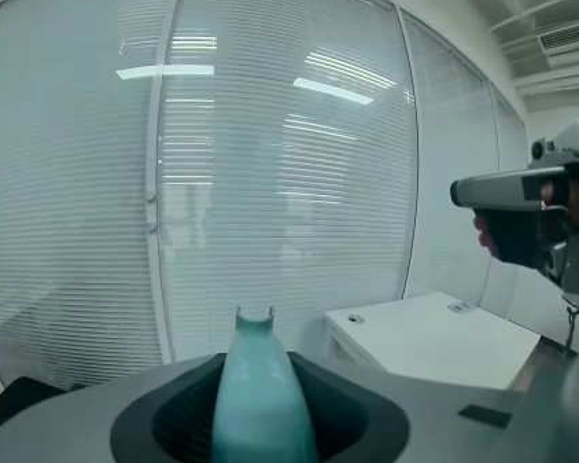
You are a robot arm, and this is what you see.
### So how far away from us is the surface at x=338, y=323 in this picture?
73.1 cm

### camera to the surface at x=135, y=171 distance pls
52.1 cm

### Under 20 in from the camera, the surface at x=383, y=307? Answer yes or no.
no

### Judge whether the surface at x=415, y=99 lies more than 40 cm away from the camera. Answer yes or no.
yes

